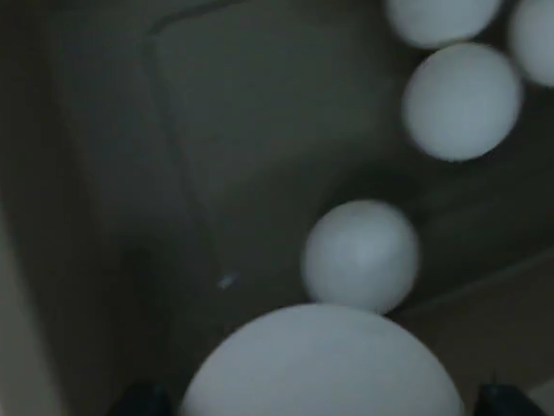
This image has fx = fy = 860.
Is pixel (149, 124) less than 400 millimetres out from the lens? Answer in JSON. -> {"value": true}
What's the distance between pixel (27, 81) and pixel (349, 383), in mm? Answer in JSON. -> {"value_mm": 198}
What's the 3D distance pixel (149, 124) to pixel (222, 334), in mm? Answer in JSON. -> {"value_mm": 79}
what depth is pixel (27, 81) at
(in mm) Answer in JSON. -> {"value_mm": 268}
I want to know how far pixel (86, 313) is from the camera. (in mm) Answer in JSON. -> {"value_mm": 254}
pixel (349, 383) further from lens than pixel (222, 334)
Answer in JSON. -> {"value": false}
